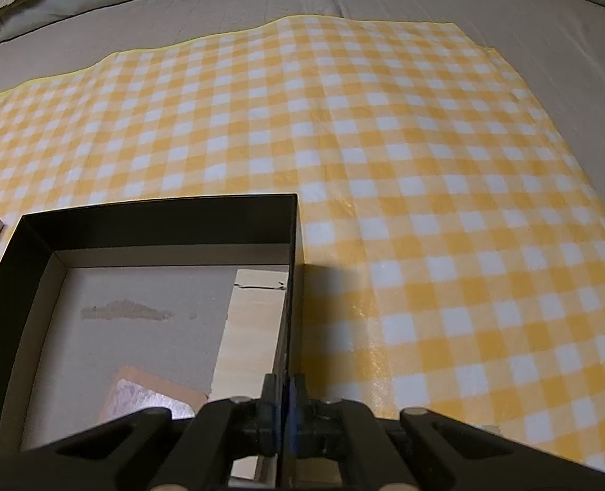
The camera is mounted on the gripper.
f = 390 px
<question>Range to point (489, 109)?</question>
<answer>14.5 in or so.</answer>
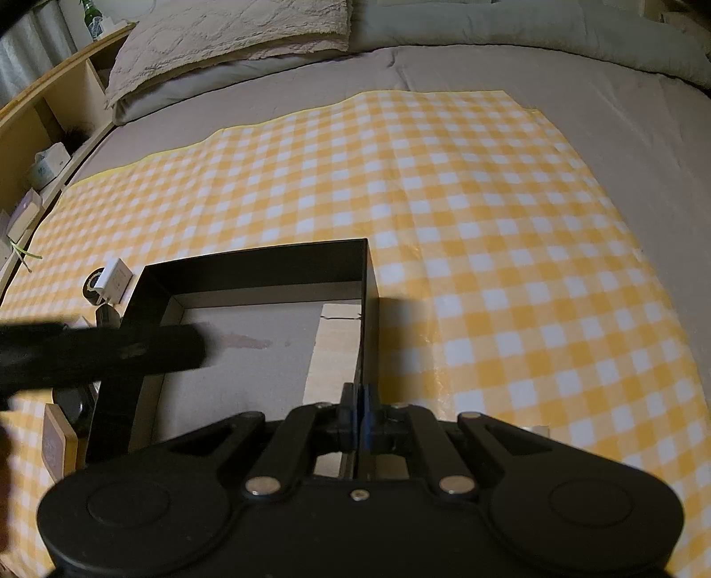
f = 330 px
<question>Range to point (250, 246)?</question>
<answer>12.9 in or so.</answer>
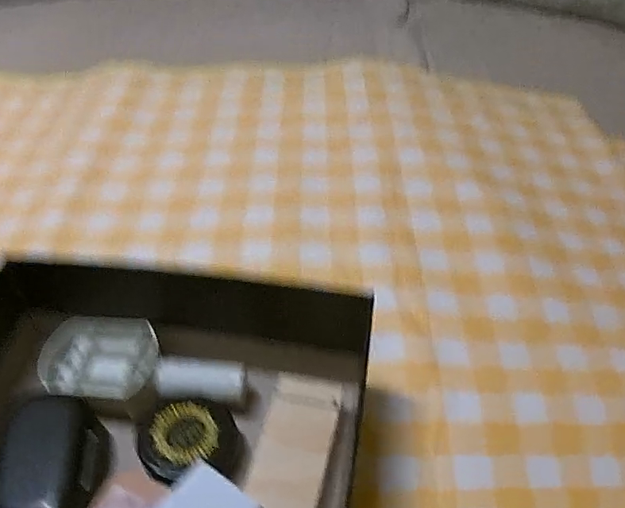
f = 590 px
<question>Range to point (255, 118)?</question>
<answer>20.7 in or so.</answer>
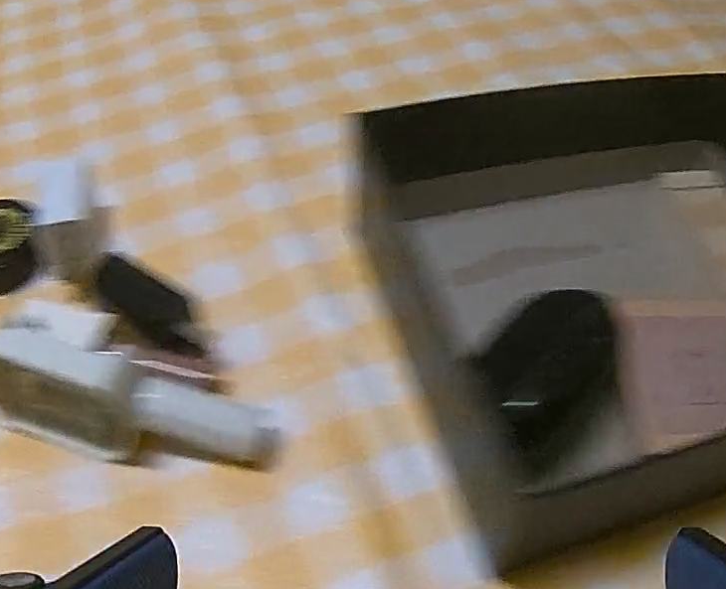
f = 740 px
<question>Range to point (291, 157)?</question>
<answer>15.0 in or so.</answer>
